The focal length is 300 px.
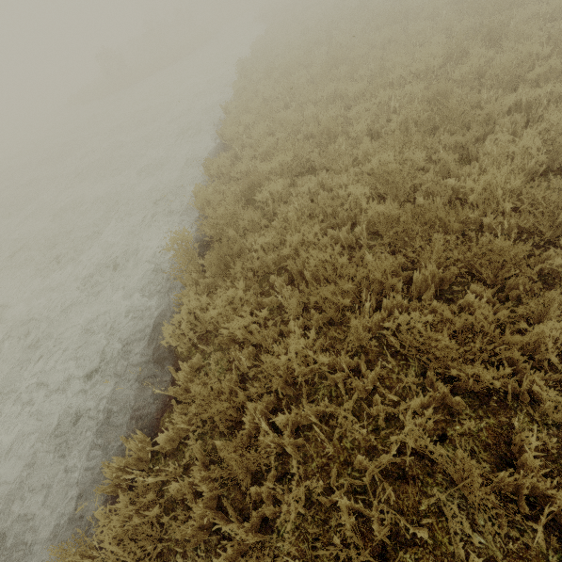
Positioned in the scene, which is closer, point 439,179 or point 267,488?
point 267,488

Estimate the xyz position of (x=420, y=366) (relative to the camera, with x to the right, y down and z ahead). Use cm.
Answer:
(147, 91, 324)

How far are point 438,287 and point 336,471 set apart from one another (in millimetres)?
2369

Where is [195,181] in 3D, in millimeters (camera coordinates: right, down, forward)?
(-2428, -2810, 8431)

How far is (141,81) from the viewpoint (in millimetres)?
25501

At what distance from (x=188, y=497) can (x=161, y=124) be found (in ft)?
50.4

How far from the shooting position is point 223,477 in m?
3.10

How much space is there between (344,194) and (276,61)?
1121cm

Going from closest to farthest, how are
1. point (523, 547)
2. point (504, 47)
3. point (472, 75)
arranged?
point (523, 547)
point (472, 75)
point (504, 47)

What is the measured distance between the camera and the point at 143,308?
18.0ft

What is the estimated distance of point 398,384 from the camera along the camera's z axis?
9.95ft

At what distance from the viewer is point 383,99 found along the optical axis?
6.60m

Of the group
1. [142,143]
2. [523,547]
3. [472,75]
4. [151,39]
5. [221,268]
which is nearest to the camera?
[523,547]

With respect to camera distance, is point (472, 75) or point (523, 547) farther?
point (472, 75)

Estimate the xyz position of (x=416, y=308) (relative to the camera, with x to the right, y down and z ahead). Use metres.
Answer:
(1.53, 0.31, 3.46)

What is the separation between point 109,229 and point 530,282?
9.10m

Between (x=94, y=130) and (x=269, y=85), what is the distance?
44.7 ft

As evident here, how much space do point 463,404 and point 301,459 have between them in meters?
1.59

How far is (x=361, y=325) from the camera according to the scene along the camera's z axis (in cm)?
342

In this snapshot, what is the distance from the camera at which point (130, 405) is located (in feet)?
13.6

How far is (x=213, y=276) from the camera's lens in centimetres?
497

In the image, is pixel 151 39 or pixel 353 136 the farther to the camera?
pixel 151 39

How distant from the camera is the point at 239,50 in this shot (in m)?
20.7
